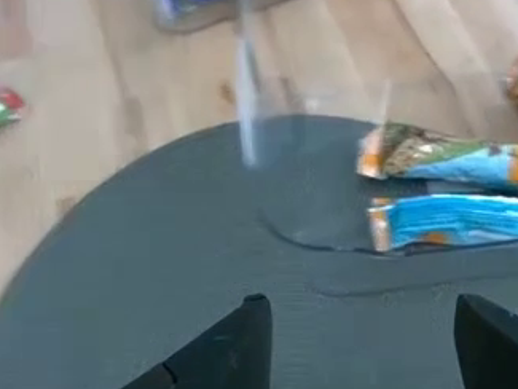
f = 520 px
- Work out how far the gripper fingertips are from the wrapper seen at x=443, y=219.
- Around 191 mm, I'd say.
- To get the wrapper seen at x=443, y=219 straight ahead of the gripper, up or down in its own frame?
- You'd move down.
